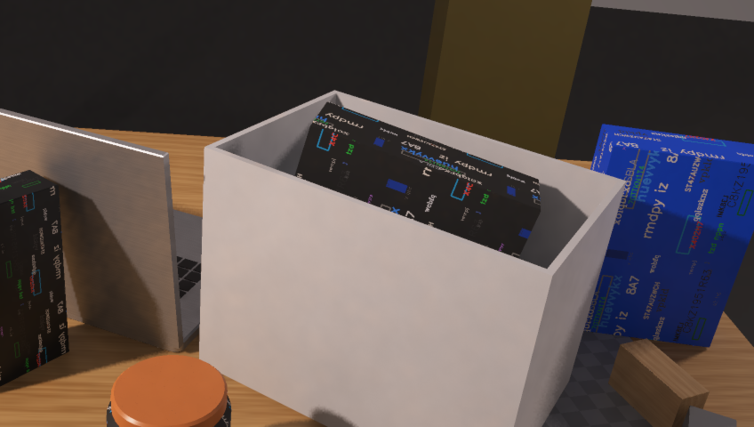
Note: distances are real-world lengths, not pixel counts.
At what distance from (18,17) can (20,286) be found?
131.90 inches

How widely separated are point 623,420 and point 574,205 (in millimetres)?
210

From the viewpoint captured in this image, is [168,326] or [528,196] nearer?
[528,196]

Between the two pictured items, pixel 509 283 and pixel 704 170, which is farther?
pixel 704 170

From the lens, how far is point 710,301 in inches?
34.32

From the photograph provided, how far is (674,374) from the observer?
766 mm

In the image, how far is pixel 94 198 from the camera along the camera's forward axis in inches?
27.93

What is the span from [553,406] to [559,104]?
162.0 cm

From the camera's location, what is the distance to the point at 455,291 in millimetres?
601

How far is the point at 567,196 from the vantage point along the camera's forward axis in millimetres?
742

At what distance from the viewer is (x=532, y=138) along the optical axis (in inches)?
91.60

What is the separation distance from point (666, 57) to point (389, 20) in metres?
1.485

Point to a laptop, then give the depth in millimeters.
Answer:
(115,229), 721 millimeters

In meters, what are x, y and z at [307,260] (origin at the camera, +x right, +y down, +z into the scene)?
(-0.056, 0.037, 0.662)

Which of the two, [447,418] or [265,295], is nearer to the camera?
[447,418]

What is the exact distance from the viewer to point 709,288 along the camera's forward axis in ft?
2.838

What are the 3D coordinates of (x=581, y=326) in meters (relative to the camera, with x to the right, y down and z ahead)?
(0.189, 0.105, 0.766)

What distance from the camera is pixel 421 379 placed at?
64.7 centimetres
